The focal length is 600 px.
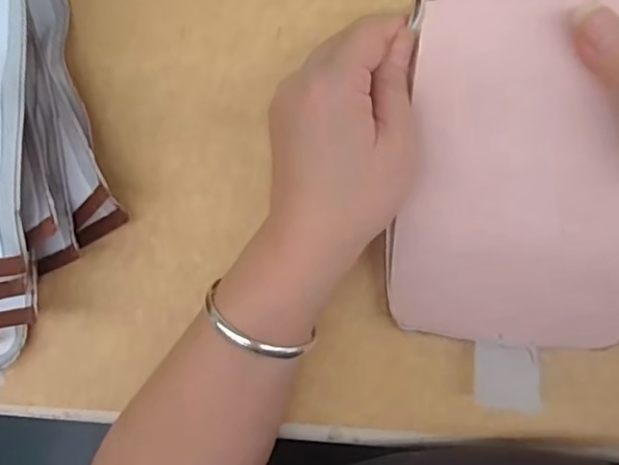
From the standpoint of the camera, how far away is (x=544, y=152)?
286 millimetres

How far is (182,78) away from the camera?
34.9 cm

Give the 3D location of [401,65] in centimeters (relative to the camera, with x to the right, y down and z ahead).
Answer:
(4.1, -7.7, 27.5)

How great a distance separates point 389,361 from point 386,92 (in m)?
0.152

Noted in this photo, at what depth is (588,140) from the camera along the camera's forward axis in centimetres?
27.9

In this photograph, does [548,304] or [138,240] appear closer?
[548,304]

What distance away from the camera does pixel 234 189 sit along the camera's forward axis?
13.65 inches

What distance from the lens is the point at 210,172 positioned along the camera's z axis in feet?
1.140

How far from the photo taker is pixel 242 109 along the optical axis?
347 millimetres

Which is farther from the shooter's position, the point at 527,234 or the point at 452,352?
the point at 452,352

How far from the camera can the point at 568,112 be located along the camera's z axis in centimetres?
27.5

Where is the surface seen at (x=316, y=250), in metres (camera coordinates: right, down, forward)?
(0.002, 0.008, 0.268)

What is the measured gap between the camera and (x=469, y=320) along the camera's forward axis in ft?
1.067

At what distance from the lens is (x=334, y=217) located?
26.4 cm

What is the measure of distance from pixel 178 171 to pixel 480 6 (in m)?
0.184

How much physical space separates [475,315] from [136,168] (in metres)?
0.209

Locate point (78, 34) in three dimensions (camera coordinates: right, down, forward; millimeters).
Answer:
(-141, -121, 349)

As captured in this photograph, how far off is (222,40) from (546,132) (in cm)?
18.6

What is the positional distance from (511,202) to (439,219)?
0.035 metres

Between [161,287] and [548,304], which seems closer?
[548,304]

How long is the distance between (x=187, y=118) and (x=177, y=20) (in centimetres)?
6.0
